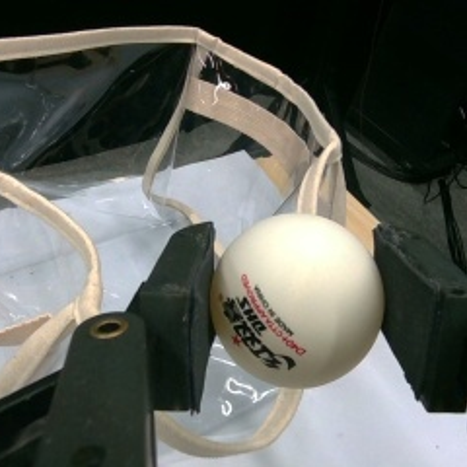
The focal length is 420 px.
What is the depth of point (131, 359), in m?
0.061
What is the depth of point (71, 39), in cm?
25.4
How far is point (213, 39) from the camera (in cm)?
30.8
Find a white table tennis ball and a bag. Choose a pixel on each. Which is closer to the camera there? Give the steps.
White table tennis ball: at (296, 296), depth ≈ 8.3 cm
Bag: at (47, 148), depth ≈ 29.5 cm
Depths: 8.3 < 29.5
Answer: white table tennis ball
